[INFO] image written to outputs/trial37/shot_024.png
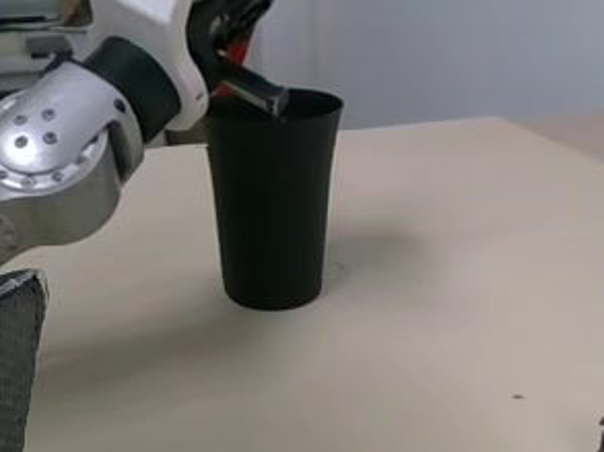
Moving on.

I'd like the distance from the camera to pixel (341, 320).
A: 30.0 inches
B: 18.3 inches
B
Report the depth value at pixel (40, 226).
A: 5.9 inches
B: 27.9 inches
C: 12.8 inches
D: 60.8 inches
C
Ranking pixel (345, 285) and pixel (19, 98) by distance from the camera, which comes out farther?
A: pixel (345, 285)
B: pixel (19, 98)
A
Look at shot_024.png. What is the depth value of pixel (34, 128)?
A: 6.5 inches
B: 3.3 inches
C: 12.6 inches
C
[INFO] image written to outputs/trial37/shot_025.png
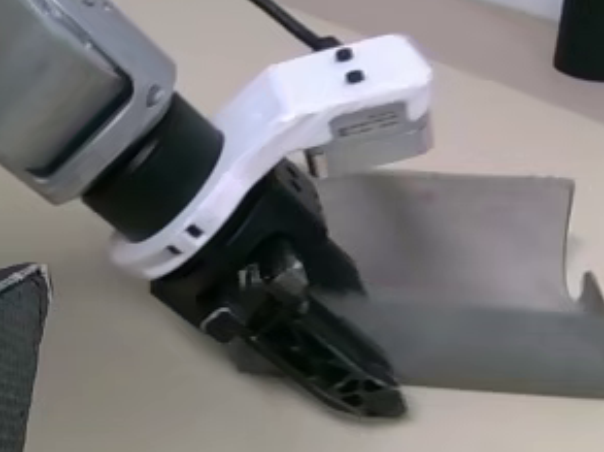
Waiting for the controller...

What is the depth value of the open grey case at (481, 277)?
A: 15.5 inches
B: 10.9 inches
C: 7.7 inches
A
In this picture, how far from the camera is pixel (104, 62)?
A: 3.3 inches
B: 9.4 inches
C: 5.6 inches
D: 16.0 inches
B
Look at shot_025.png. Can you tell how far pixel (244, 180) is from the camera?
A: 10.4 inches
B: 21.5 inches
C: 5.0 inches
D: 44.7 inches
A
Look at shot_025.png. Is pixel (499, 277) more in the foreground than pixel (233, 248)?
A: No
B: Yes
A
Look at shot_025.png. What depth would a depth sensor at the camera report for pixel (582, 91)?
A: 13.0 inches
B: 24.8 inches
B
